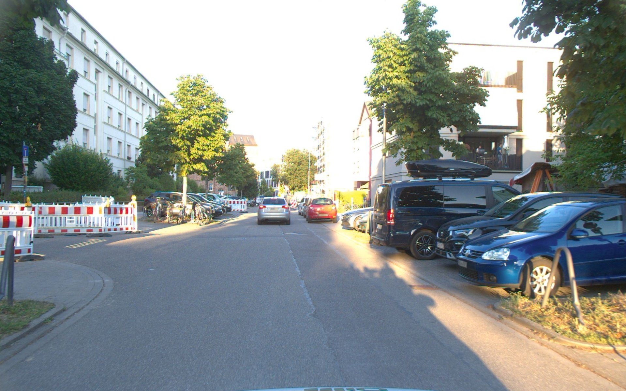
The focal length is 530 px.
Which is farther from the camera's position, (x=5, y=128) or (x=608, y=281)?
(x=5, y=128)

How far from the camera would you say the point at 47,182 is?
3703cm

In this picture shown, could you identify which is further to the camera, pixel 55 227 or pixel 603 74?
pixel 55 227

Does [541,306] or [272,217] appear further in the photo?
[272,217]

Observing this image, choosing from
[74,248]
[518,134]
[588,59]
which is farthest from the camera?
[518,134]

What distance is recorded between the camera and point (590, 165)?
17500 millimetres

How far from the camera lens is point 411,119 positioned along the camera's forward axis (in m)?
18.5

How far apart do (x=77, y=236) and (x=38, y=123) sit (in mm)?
10028

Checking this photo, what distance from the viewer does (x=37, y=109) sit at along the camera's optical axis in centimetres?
2431

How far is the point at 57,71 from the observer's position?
26.5 metres

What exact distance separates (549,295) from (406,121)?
11.2m

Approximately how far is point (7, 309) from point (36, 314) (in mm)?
334

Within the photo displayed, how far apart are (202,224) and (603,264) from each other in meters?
21.2

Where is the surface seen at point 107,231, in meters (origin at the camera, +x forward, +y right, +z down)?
(18.93, -7.57, 1.33)

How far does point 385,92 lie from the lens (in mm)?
19158

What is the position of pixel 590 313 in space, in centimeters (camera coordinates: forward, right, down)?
(662, 343, 146)

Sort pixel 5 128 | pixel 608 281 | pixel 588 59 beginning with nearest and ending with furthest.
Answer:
pixel 588 59 → pixel 608 281 → pixel 5 128

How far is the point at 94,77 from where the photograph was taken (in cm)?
4920

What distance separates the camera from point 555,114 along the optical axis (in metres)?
19.0

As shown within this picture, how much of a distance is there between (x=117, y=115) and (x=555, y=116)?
48538 millimetres

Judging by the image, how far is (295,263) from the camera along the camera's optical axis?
12268mm

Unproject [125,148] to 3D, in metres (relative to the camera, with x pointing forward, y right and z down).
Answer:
(59.79, -21.91, -4.72)

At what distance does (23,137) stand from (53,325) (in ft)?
68.9
